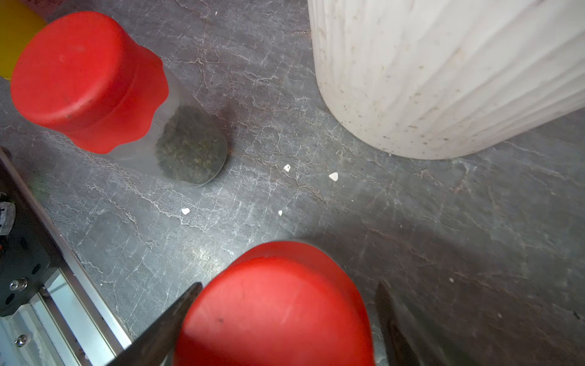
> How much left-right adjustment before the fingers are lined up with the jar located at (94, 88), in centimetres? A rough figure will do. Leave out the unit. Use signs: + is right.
-9
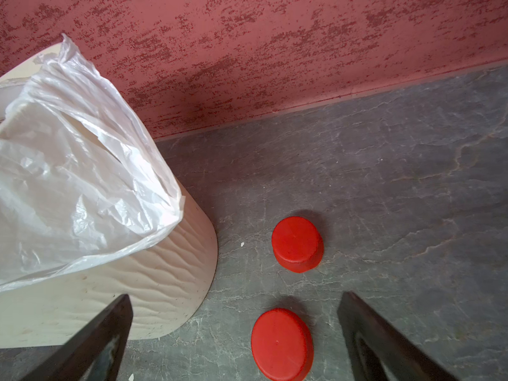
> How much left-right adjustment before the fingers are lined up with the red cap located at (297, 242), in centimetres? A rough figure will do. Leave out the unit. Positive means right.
+9
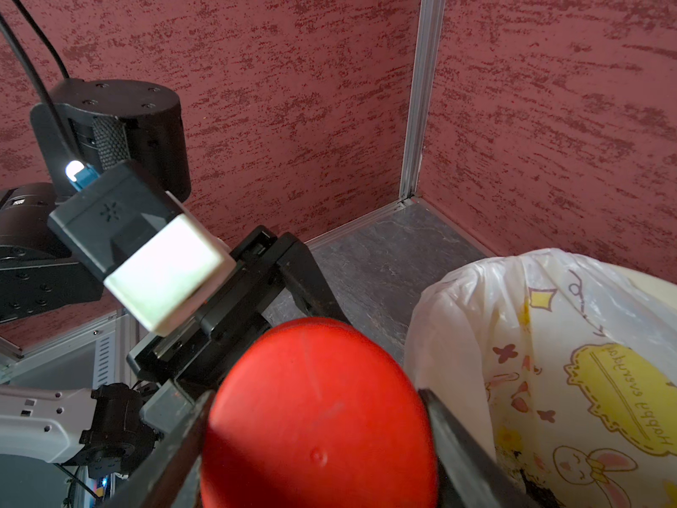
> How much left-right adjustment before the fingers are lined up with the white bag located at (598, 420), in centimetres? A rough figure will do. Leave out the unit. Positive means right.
+27
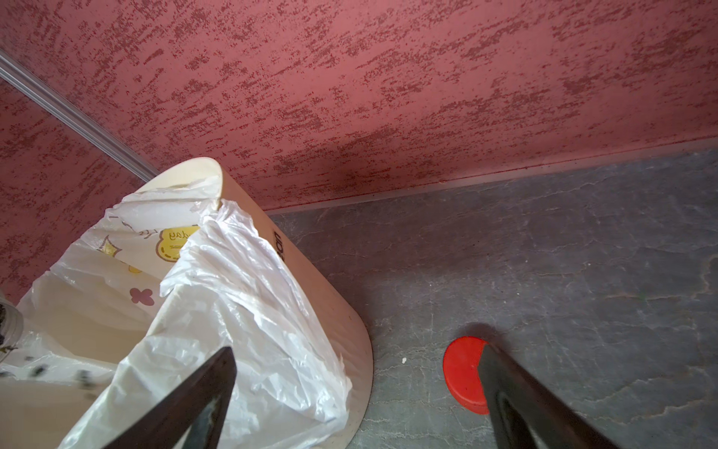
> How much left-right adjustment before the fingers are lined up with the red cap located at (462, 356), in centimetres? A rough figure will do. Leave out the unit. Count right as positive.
+12
